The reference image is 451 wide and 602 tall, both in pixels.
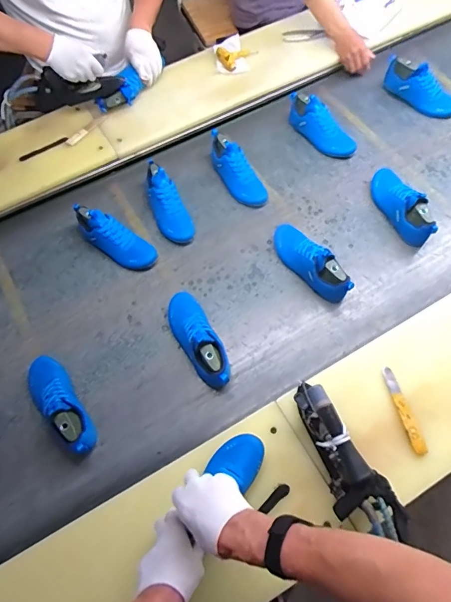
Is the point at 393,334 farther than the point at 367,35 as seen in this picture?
No

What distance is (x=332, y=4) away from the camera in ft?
3.862

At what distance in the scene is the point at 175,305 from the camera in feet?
2.973

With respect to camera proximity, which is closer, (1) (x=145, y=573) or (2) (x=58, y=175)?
(1) (x=145, y=573)

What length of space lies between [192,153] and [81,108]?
340 mm

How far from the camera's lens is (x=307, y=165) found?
1.105 m

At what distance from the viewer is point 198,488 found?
56.4 centimetres

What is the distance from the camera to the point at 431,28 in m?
1.361

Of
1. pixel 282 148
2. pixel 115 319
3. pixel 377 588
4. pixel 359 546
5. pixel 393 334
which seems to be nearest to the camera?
pixel 377 588

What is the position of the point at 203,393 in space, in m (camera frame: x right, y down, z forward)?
(-0.047, 0.196, 0.843)

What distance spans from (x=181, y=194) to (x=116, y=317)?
374 millimetres

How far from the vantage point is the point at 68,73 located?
102.7 cm

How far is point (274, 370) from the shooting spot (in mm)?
860

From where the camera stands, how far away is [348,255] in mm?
965

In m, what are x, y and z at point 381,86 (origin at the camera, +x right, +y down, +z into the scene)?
(0.491, -0.674, 1.251)

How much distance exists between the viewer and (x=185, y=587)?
56.4 cm

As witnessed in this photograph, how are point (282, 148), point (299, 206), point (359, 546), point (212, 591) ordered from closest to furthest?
point (359, 546)
point (212, 591)
point (299, 206)
point (282, 148)

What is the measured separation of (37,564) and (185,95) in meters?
1.195

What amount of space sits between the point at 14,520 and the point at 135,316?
1.518 ft

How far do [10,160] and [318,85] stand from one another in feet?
3.083

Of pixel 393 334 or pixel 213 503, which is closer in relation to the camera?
pixel 213 503

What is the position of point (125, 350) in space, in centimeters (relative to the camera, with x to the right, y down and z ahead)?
(-22.5, 11.1, 89.9)

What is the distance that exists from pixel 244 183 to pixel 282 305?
1.116 ft
